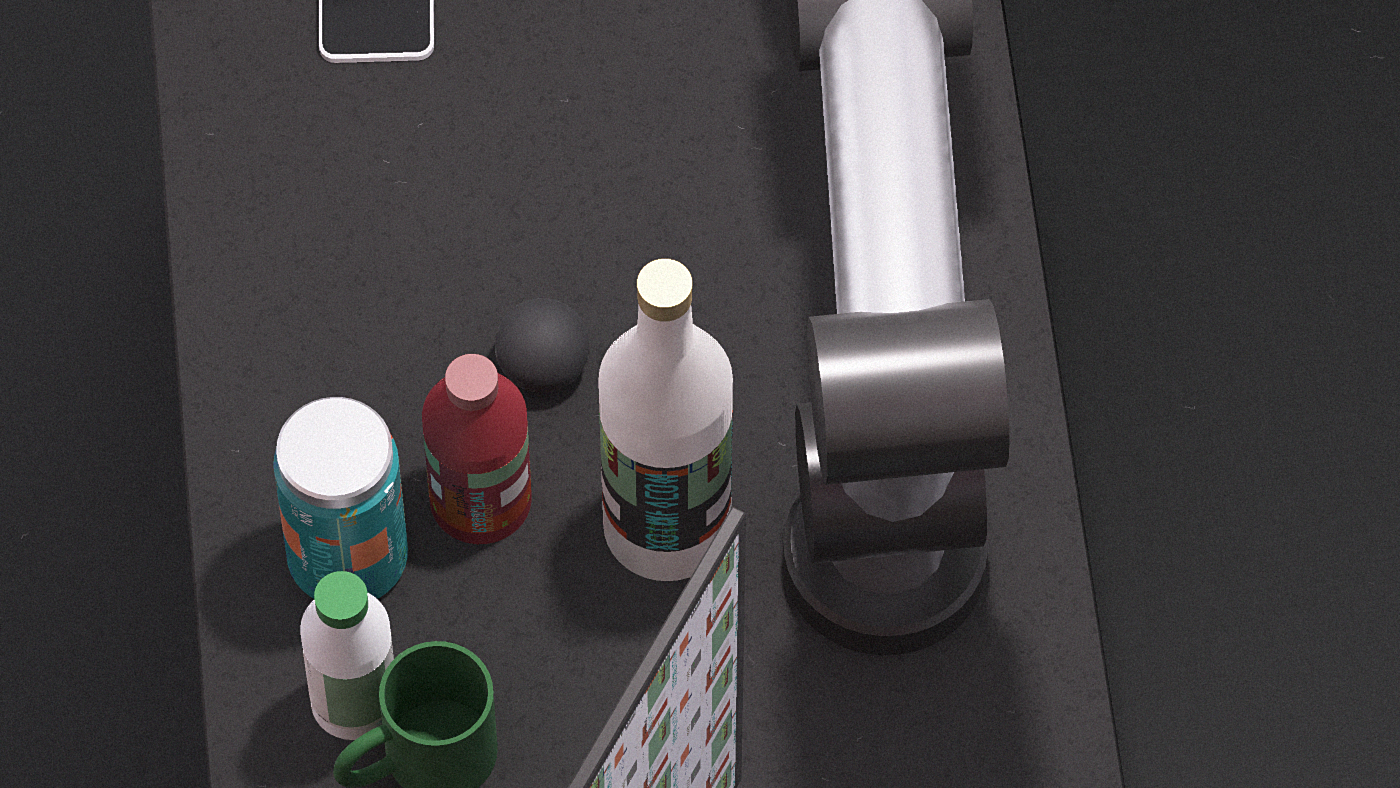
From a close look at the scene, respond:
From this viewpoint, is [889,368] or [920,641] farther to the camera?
[920,641]

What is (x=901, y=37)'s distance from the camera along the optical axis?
3249 millimetres

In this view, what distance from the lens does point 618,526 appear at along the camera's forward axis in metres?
3.376

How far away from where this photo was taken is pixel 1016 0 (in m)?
4.359

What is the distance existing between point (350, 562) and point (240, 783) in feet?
0.473

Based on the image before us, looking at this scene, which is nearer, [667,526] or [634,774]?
[634,774]

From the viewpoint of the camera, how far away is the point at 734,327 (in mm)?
3491

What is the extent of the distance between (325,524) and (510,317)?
0.209 m

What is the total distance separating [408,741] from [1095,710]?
408mm

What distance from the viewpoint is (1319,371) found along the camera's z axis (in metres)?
4.215

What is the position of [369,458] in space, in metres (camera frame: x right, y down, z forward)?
(-0.188, 0.037, 3.288)

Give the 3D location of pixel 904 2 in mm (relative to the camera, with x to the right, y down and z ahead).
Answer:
(116, -222, 3266)

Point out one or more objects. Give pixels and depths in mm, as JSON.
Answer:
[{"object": "bottle", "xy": [665, 432], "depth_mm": 3245}]

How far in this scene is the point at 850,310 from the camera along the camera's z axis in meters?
3.154

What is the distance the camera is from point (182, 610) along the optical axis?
4126 mm

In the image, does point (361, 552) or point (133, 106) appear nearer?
point (361, 552)

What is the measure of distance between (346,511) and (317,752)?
6.28 inches

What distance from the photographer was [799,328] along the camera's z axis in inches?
137.42
